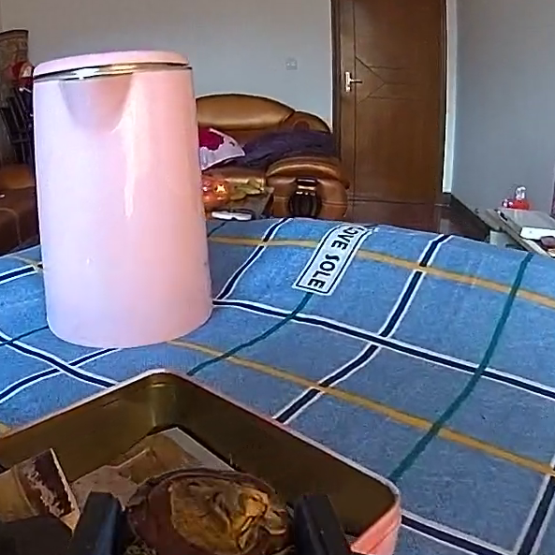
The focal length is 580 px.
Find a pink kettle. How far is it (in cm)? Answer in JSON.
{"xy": [115, 119], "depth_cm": 35.9}
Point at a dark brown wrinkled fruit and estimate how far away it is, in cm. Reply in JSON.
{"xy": [204, 545], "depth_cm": 10.4}
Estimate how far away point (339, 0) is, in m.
3.583
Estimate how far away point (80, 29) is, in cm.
385.2
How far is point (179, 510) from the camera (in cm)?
10.9
